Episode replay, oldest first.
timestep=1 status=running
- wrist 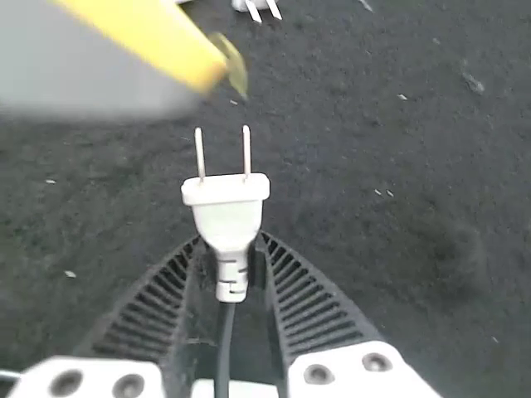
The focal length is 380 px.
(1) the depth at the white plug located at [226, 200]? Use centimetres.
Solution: 11
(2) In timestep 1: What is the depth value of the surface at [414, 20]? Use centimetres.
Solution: 24
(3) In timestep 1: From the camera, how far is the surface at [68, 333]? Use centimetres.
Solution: 14
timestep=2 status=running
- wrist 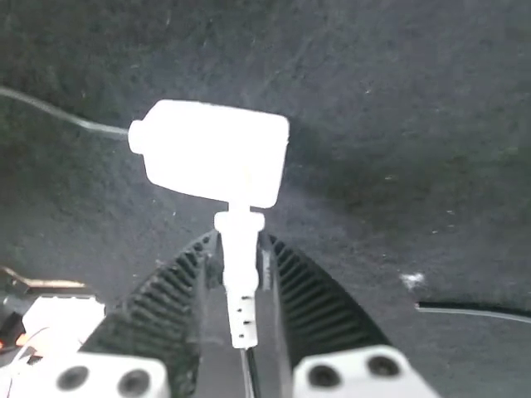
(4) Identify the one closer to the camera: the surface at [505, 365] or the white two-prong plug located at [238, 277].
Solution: white two-prong plug located at [238, 277]
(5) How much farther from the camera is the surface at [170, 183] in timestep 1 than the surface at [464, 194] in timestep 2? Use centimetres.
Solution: 4
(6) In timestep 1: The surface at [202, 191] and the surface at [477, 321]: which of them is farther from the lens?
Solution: surface at [477, 321]
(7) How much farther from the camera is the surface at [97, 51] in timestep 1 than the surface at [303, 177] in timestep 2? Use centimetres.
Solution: 4
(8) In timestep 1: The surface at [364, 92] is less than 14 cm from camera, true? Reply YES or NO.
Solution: NO.
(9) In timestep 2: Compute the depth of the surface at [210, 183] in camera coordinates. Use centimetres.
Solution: 13
